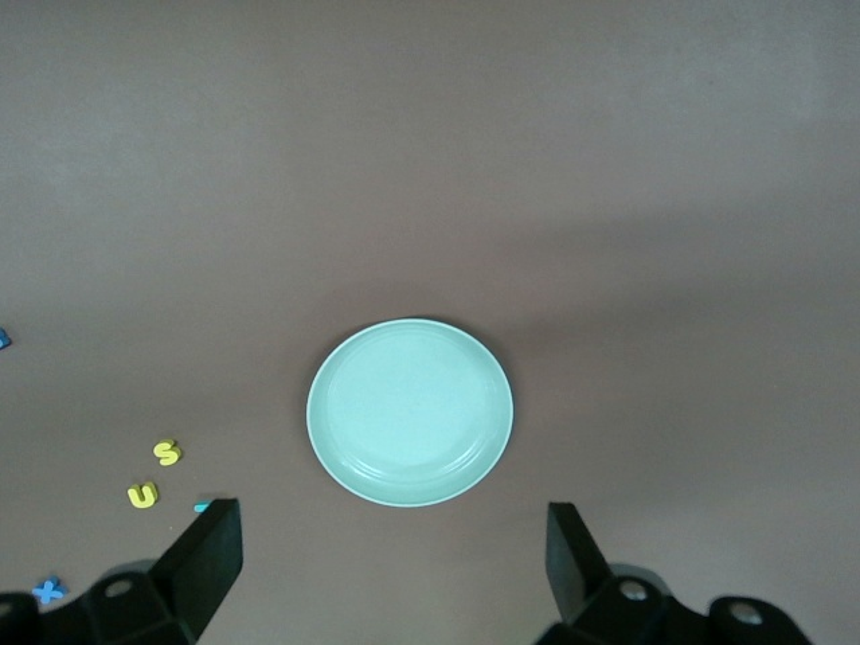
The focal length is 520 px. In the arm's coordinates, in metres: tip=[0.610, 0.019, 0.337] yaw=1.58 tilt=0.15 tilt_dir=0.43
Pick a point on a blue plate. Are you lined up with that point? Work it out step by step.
Blue plate: at (410, 402)
Going straight down, the gripper lands at: (396, 299)
Gap right in the picture ≈ 0.010 m
Gap up in the picture ≈ -0.105 m
Picture right, in the arm's axes = (cos(yaw), sin(yaw)) = (cos(1.58), sin(1.58)) = (-0.009, 1.000)
Picture up, in the arm's axes = (-sin(yaw), cos(yaw)) = (-1.000, -0.009)
Move = gap right × picture right + gap up × picture up = 0.010 × (-0.009, 1.000) + (-0.105) × (-1.000, -0.009) = (0.105, 0.011) m
Goal = tip + move = (0.610, 0.019) + (0.105, 0.011) = (0.715, 0.030) m
Length of the move = √(0.105² + 0.011²) = 0.106 m
Lined up (within 0.02 m)? 0.106 ≥ 0.02, so no
